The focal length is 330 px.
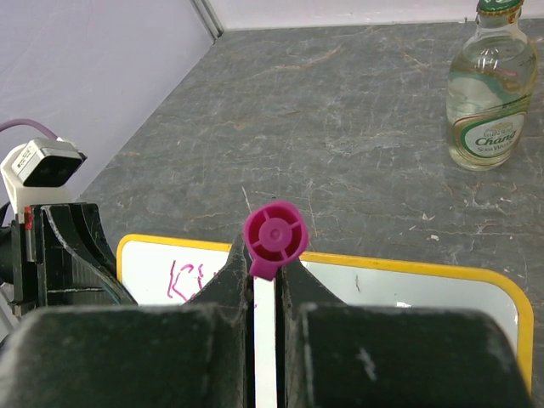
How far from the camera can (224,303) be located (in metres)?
0.085

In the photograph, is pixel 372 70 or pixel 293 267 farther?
pixel 372 70

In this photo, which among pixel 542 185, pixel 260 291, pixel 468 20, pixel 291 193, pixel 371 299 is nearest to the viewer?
pixel 371 299

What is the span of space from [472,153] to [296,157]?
0.216 meters

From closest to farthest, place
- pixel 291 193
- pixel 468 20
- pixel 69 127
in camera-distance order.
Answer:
pixel 291 193 → pixel 468 20 → pixel 69 127

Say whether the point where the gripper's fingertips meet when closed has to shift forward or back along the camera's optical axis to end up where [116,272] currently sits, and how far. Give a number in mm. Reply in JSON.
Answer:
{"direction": "forward", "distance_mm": 156}

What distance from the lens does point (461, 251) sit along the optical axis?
31.0 cm

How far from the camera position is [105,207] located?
0.582 meters

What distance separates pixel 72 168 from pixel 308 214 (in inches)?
10.11

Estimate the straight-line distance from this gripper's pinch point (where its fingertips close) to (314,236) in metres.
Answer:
0.240

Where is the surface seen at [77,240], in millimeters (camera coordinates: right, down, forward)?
(-176, 32, 302)

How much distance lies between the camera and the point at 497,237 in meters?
0.305

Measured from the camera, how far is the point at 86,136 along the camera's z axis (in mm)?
688

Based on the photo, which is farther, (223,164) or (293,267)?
(223,164)

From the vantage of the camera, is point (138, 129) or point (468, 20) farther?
point (138, 129)

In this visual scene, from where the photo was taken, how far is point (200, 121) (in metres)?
0.616

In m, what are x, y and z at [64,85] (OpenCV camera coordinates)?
(-0.397, -0.230, 0.633)

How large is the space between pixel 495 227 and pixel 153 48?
2.450 feet

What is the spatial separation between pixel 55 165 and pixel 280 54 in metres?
0.466

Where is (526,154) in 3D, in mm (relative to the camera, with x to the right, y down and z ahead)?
(262, -52, 337)

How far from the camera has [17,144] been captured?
1.961 feet

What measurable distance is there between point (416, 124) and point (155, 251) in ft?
1.114

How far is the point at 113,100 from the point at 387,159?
0.595 metres

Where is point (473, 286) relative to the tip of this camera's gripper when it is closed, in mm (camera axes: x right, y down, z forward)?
(104, 22, 15)

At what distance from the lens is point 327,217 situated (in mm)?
391

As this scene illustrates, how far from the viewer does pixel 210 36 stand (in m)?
0.848

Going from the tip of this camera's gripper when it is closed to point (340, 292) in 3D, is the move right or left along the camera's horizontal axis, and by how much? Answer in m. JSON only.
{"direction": "right", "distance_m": 0.044}
